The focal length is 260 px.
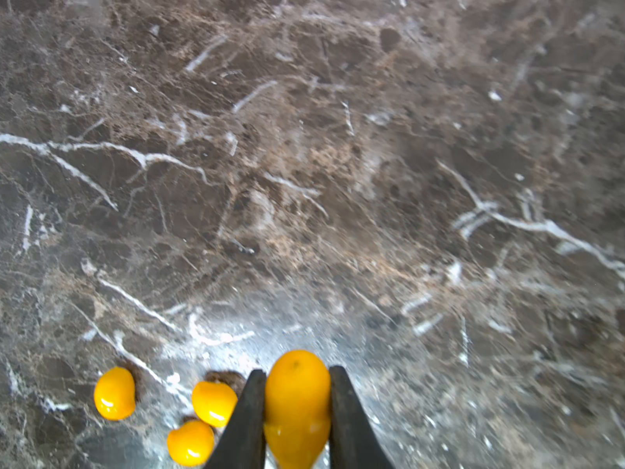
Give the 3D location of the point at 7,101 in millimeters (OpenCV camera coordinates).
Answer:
(-286, -117, 230)

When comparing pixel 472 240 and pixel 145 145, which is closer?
pixel 472 240

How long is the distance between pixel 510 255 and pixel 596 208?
0.06 meters

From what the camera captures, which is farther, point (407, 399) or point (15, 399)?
point (15, 399)

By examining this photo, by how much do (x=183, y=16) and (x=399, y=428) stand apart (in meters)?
0.36

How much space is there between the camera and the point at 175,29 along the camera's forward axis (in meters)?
0.21

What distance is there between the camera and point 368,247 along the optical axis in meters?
0.20

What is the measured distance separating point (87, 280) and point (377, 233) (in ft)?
0.84

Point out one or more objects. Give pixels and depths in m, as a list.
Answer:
- glossy yellow-orange oval fruit [297, 405]: 0.077 m

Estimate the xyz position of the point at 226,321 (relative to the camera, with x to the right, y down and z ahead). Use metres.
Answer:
(-0.071, 0.067, 0.214)

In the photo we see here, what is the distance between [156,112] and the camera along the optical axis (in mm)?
217

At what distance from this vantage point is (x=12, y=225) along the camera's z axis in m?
0.23

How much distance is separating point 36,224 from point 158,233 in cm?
12.3

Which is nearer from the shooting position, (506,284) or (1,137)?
(506,284)

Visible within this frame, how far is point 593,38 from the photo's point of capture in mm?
191

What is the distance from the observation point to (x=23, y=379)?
23.1 centimetres

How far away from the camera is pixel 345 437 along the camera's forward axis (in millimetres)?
65

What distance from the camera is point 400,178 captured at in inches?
7.94
